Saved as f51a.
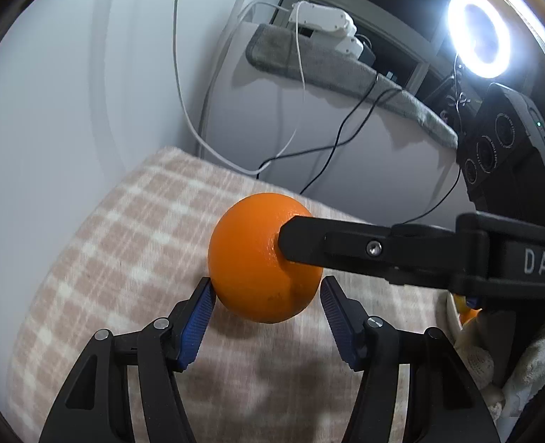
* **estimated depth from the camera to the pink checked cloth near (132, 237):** 14.5 cm
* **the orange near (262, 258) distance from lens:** 9.5 cm
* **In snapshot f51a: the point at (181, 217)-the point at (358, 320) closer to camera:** the point at (358, 320)
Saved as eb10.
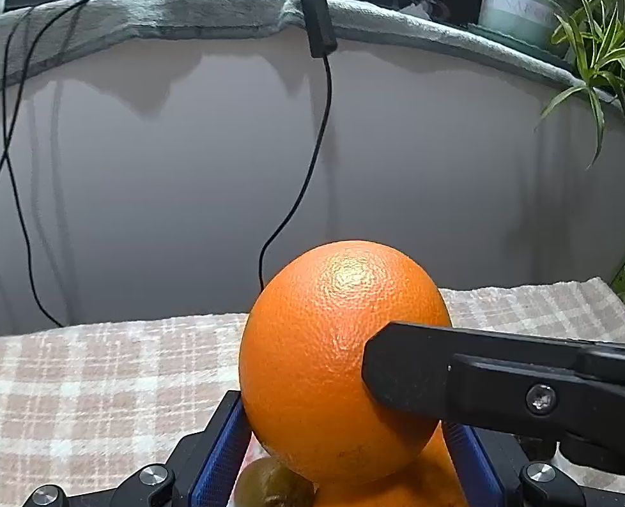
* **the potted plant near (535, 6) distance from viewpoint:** 33.8 cm
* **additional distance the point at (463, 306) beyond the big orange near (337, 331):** 19.3 cm
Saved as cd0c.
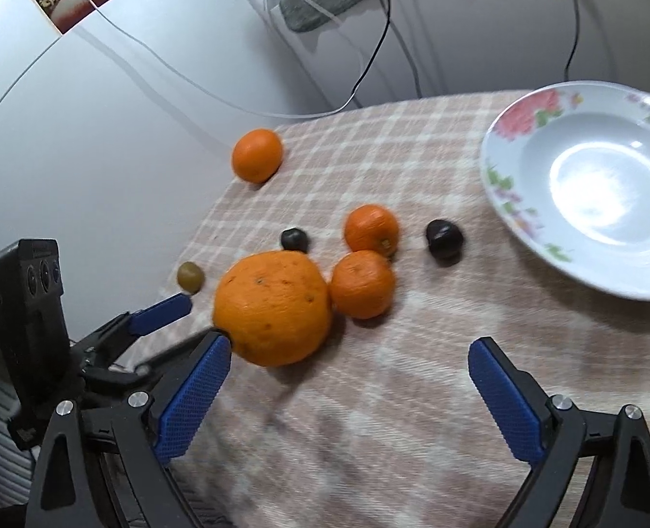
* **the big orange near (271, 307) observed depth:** 15.4 cm
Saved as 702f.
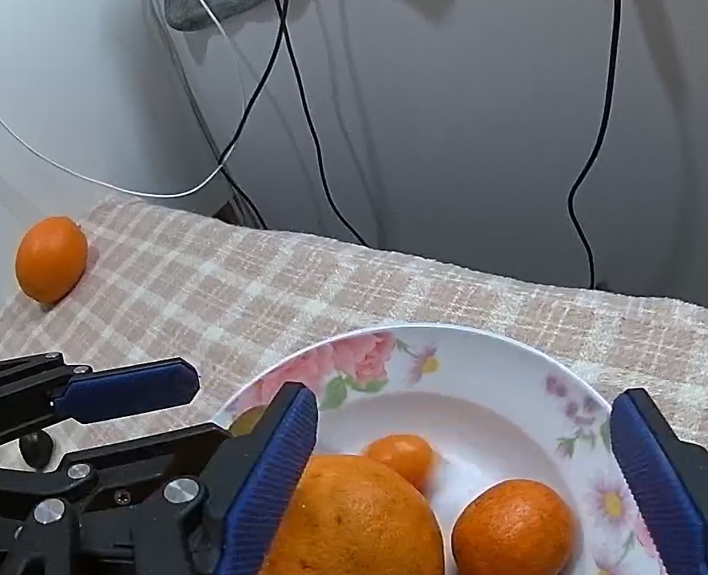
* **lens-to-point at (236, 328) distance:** 27.8 cm
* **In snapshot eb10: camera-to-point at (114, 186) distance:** 32.7 cm
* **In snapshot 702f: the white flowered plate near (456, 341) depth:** 18.3 cm
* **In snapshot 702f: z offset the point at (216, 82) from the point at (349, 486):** 38.2 cm
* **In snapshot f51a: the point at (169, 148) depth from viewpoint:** 23.9 cm
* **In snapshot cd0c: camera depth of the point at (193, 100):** 37.7 cm
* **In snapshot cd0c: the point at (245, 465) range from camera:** 15.9 cm
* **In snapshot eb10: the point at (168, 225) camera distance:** 36.6 cm
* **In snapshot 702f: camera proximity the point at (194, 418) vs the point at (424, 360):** the point at (424, 360)
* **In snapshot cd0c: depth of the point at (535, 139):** 15.3 cm
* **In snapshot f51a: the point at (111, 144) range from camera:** 14.5 cm
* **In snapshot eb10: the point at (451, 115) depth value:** 36.0 cm
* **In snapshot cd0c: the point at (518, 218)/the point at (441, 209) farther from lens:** the point at (441, 209)
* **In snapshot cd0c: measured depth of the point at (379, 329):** 16.9 cm
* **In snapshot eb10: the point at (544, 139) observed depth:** 39.9 cm
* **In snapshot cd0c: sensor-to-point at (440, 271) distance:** 16.9 cm
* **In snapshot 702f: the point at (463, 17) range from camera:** 29.5 cm
